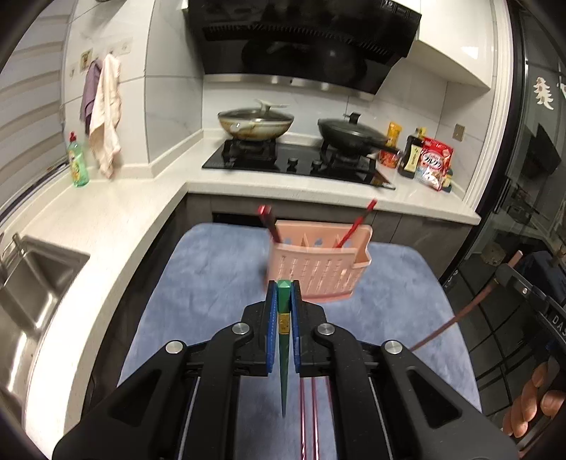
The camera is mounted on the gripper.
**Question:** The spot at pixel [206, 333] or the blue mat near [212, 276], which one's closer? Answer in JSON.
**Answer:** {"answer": "spot at pixel [206, 333]"}

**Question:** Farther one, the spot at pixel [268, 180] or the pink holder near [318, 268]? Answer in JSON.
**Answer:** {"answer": "spot at pixel [268, 180]"}

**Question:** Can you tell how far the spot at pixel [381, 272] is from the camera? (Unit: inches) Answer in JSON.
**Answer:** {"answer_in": 20}

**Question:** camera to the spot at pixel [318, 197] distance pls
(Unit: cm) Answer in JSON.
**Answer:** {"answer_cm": 70}

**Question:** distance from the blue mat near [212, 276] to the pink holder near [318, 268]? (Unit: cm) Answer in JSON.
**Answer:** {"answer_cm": 22}

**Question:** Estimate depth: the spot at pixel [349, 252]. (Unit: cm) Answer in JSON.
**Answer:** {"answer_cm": 33}

